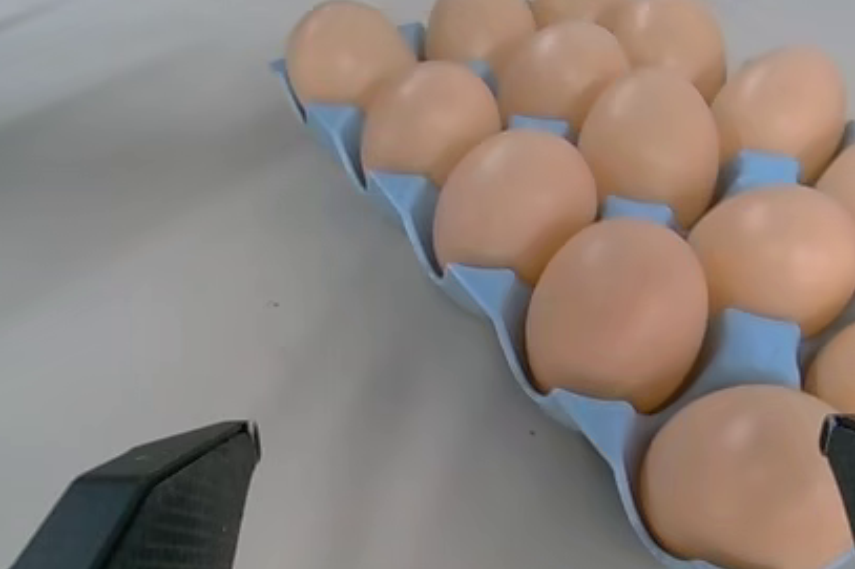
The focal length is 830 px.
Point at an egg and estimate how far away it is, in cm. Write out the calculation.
Location: (614, 309)
Edges: (599, 398), (639, 222)
Apparent size = sqrt((639 - 599)^2 + (398 - 222)^2) = 180 px
Actual size ≈ 4.1 cm
Depth = focal length * actual size / apparent size = 830 * 4.1 / 180 = 18.9 cm
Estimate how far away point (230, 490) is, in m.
0.095
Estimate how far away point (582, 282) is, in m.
0.181
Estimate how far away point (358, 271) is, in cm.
24.5
